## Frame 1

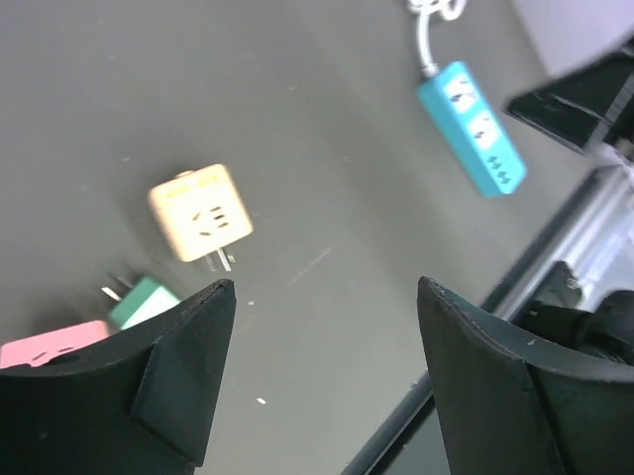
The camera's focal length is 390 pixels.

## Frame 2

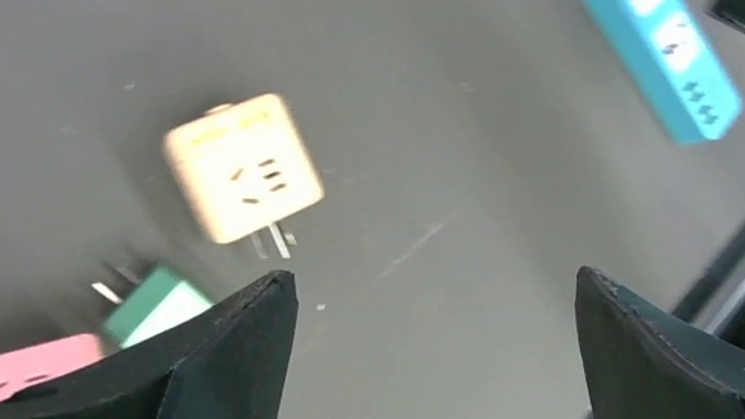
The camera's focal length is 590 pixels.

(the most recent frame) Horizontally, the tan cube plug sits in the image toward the left.
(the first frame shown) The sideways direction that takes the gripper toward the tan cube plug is left.
